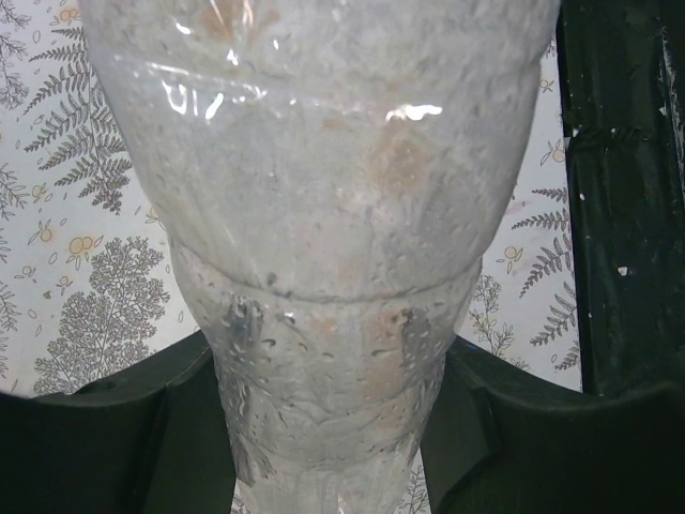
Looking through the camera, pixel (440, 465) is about 0.10 metres away.
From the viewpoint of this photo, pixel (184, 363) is 0.09 metres away.
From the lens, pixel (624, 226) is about 0.26 metres away.
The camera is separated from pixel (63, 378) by 0.27 metres.
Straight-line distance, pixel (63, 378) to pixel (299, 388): 0.26 metres.
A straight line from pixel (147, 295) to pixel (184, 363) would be 0.21 metres long.
